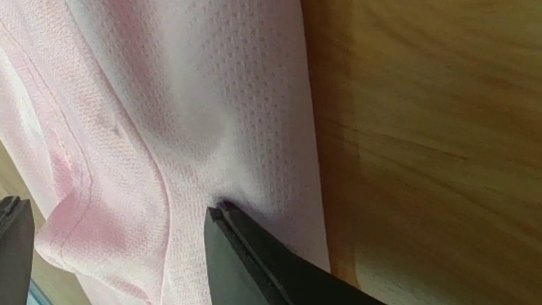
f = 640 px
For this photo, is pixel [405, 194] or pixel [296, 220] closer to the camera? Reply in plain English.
Closer: pixel [405, 194]

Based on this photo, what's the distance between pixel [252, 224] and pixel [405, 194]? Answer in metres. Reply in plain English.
About 0.027 m apart.

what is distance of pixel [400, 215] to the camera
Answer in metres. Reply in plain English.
Maybe 0.108 m.

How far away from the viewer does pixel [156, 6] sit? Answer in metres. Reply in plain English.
Close to 0.111 m.

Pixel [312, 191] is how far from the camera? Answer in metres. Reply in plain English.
I'd estimate 0.122 m.

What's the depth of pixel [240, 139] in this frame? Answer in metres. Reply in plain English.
0.116 m or so.

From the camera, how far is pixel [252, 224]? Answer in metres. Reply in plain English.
Looks like 0.117 m.

